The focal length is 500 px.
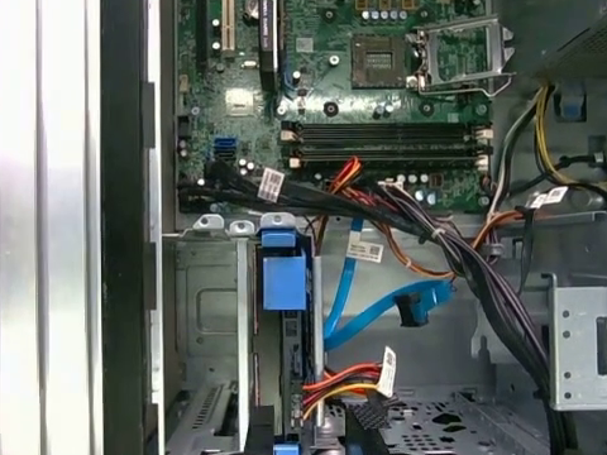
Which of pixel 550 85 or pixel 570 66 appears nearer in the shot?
pixel 570 66

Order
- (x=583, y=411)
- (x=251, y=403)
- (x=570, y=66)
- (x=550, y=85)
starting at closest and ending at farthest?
(x=251, y=403) → (x=583, y=411) → (x=570, y=66) → (x=550, y=85)

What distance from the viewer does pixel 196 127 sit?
387mm

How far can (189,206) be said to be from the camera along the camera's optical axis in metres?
0.381

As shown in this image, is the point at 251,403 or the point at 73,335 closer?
the point at 251,403

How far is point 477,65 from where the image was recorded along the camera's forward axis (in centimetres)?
39.9

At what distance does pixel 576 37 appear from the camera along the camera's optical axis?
302 millimetres

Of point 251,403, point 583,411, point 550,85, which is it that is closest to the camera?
point 251,403

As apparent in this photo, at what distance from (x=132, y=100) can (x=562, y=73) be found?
0.300 meters

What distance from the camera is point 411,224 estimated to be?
0.339 m

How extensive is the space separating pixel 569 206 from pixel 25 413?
0.426 meters

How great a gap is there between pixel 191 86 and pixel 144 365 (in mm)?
237

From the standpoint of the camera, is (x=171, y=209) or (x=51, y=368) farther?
(x=51, y=368)

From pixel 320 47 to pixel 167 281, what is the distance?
215 millimetres

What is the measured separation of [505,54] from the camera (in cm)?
37.6

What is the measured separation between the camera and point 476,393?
1.318 ft

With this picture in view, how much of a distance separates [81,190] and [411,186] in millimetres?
262

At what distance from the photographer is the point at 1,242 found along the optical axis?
393 mm

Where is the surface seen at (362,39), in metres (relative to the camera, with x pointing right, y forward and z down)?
(0.046, 0.397, -0.147)

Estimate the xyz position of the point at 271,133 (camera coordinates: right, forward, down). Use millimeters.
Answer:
(-25, 390, -73)

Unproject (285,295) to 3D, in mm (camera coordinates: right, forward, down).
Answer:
(-9, 247, 33)

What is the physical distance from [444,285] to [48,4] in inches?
15.13

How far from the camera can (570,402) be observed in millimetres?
249
